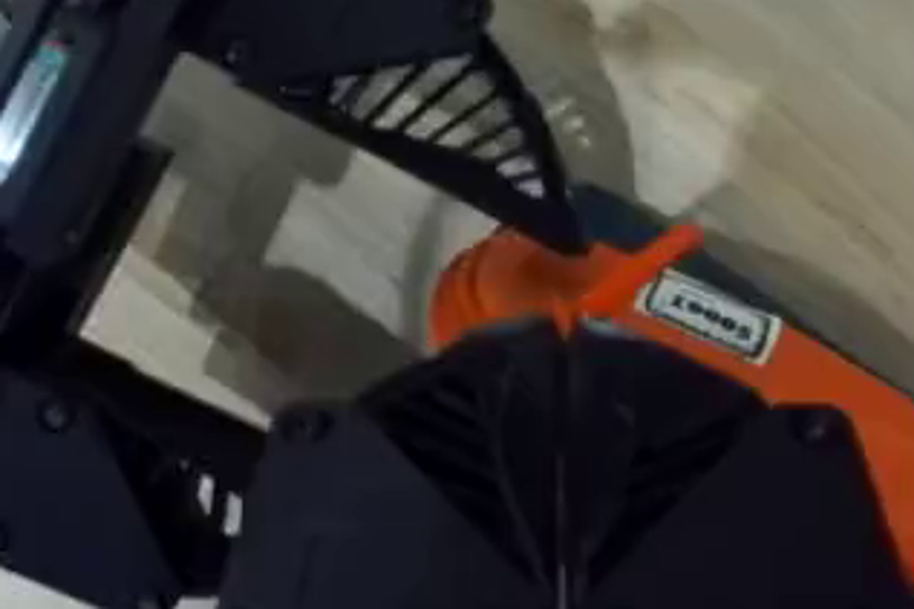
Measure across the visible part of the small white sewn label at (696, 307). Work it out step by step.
True size ≈ 3.6 cm
Edge pixels: (646, 285), (775, 343)
Size in the image = sqrt((775 - 646)^2 + (343 - 285)^2) = 141 px
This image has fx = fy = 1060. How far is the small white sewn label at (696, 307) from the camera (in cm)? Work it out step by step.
Depth = focal length * true size / size in the image = 1060 * 3.6 / 141 = 27.1 cm
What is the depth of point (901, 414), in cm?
26.0
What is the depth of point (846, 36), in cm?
30.0
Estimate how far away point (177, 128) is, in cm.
33.4
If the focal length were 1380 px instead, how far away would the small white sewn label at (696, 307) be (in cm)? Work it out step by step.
Depth = focal length * true size / size in the image = 1380 * 3.6 / 141 = 35.2 cm
